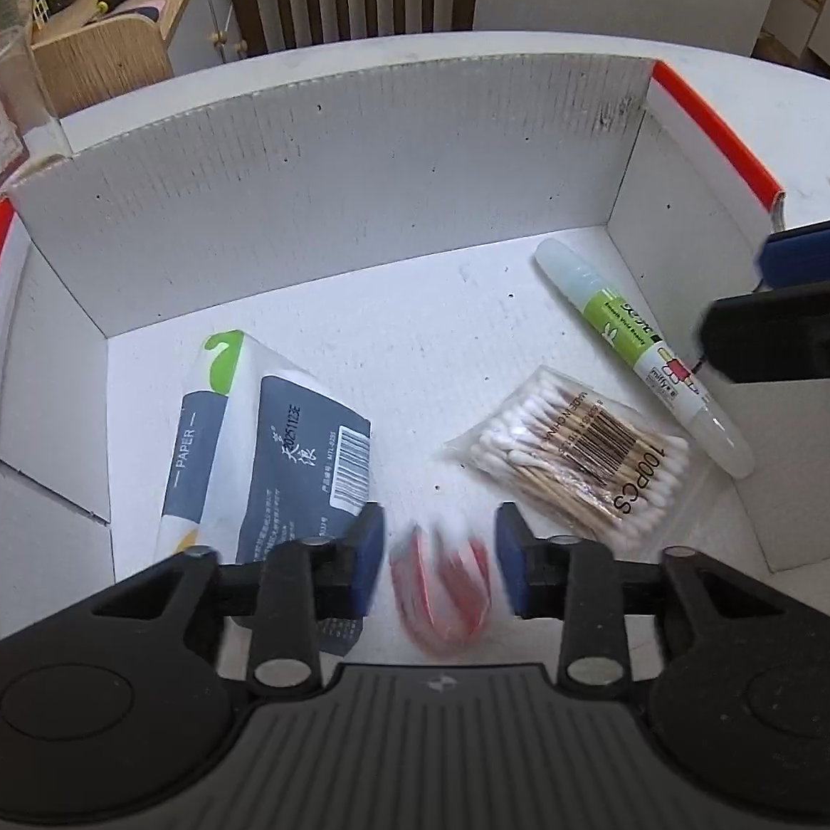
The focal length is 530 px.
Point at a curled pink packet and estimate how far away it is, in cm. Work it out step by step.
Pixel: (439, 571)
Edge pixels: (395, 593), (489, 577)
Size in pixels = √((489 - 395)² + (593 - 577)²) = 95 px
Real size ≈ 3.5 cm
Distance from the camera = focal length × real size / size in pixels = 530 × 3.5 / 95 = 19.5 cm
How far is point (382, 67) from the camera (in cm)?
16.8
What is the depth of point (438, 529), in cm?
20.0
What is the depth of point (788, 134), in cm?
34.8
